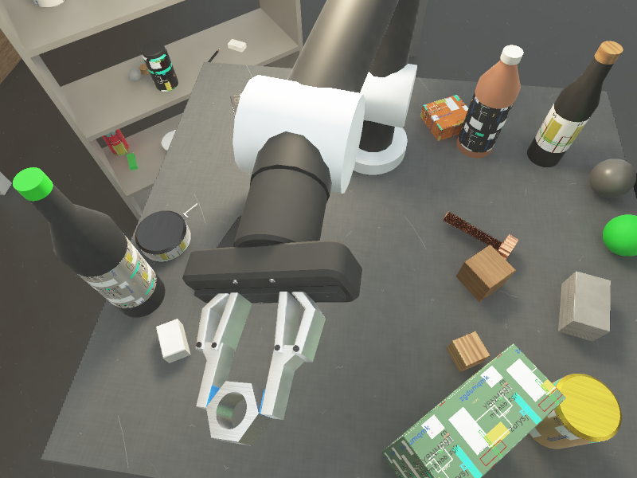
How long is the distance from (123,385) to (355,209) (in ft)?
1.514

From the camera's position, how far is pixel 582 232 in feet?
2.407

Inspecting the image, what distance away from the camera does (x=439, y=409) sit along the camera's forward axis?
1.338 ft

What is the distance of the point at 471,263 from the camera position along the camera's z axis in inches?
25.60

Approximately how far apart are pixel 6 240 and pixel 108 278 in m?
1.659

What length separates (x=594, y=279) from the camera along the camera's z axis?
638 mm

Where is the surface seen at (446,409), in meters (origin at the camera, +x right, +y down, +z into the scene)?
(0.121, 0.161, 0.408)

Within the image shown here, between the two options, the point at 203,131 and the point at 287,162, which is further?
the point at 203,131

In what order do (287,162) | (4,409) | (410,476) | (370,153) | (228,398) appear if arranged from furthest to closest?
1. (4,409)
2. (370,153)
3. (410,476)
4. (287,162)
5. (228,398)

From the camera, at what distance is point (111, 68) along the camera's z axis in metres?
1.453

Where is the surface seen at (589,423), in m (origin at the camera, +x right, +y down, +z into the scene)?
(0.304, 0.207, 0.484)

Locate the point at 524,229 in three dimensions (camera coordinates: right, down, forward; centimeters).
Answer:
(35.3, -1.6, 73.9)

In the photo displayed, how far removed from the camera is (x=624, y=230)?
0.666 meters

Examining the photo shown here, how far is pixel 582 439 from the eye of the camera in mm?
483

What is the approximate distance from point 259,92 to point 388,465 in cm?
48.6

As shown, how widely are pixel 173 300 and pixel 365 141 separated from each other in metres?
0.424

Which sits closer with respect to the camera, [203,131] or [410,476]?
[410,476]

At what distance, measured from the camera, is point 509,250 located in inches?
26.34

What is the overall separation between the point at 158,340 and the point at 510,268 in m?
0.542

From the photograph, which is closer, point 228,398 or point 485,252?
point 228,398

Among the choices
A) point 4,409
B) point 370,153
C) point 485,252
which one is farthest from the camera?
point 4,409

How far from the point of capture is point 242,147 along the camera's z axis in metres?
0.409

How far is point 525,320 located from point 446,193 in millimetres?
256
